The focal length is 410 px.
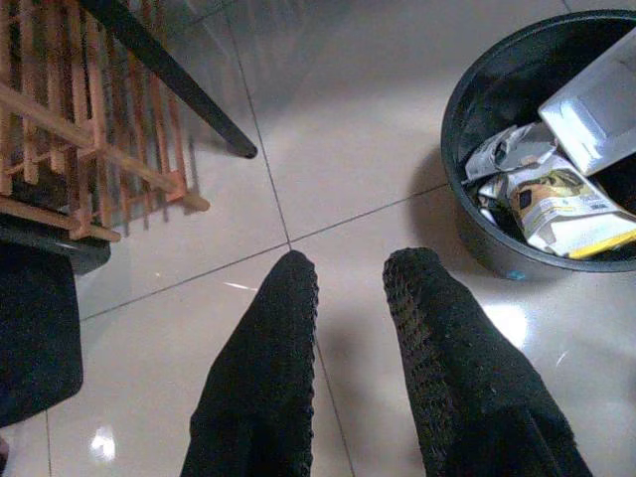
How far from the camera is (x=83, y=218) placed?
0.68m

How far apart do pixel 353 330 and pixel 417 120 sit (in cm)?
35.5

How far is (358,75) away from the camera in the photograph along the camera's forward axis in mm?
710

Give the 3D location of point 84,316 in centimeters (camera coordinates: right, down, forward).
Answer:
(-43.4, 14.7, 74.0)

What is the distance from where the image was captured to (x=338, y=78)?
719 millimetres

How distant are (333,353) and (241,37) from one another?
0.61 metres

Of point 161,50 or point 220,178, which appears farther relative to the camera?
point 220,178

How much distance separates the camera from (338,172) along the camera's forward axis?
2.229 feet

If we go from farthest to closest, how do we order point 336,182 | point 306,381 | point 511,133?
point 336,182 > point 511,133 > point 306,381

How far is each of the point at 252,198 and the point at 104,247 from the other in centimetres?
29.6

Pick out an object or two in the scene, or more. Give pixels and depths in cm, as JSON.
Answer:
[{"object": "crumpled wrapper", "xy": [506, 148], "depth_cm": 52.0}]

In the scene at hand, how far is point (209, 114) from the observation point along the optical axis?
596mm

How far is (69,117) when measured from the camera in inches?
20.04

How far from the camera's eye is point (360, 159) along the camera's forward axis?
67.5 cm

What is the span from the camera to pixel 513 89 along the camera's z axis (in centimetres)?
47.9

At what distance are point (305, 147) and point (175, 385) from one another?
0.46 meters

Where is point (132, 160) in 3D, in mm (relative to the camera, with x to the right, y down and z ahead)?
(-252, -102, 539)

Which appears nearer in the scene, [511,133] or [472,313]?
[472,313]
